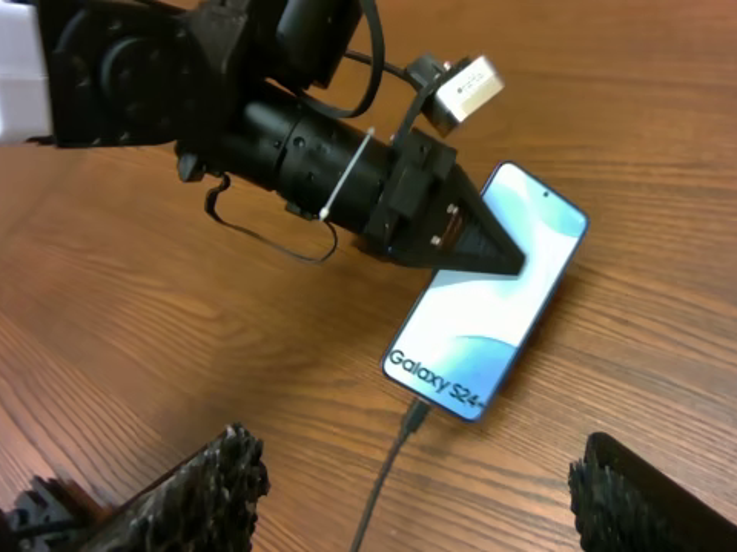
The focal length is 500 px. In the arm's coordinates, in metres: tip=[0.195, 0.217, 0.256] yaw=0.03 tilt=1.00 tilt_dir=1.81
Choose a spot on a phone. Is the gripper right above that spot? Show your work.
Phone: at (453, 351)
Spot straight below the gripper: (557, 535)
Gap right in the image ~ -0.045 m
Gap up in the image ~ 0.099 m
Image right, in the arm's axes = (cos(yaw), sin(yaw)) = (cos(0.03), sin(0.03)) = (1.000, 0.030)
Image up, in the arm's axes = (-sin(yaw), cos(yaw)) = (-0.030, 1.000)
Move = gap right * image right + gap up * image up = -0.045 * (1.000, 0.030) + 0.099 * (-0.030, 1.000) = (-0.048, 0.098) m
Goal = tip + move = (0.195, 0.217) + (-0.048, 0.098) = (0.147, 0.315) m
Length of the move = sqrt((-0.048)**2 + 0.098**2) = 0.109 m
Lined up (within 0.02 m)? 0.109 >= 0.02, so no
